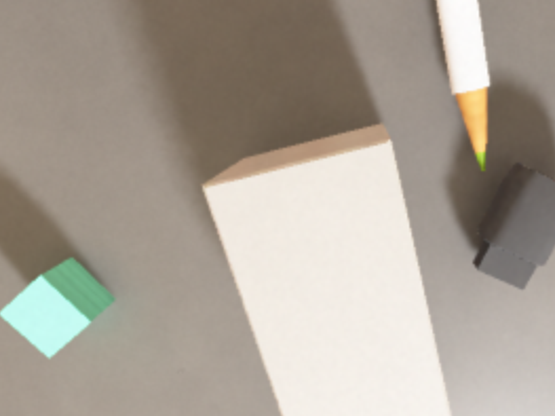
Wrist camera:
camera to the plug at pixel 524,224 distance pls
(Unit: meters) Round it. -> Around 0.16m
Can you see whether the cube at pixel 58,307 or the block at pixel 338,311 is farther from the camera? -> The cube
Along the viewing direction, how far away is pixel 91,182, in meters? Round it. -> Around 0.19m
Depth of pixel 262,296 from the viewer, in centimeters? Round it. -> Around 14cm
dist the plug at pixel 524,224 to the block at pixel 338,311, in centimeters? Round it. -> Around 6cm
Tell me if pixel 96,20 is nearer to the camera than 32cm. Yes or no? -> Yes
